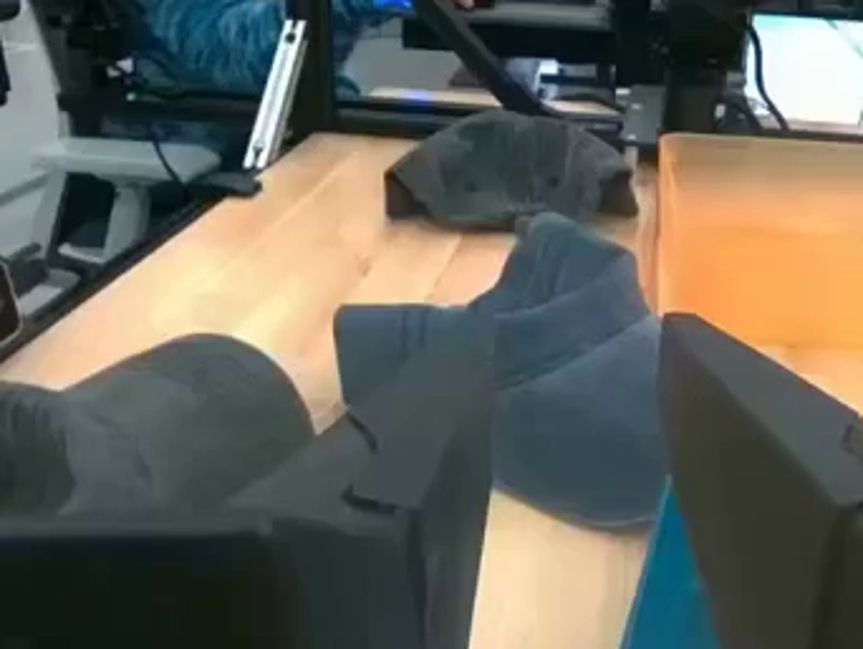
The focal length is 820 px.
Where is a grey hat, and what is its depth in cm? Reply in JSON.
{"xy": [505, 167], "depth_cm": 63.6}
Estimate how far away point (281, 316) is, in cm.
47.1
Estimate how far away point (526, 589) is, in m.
0.30
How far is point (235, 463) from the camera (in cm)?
31.4
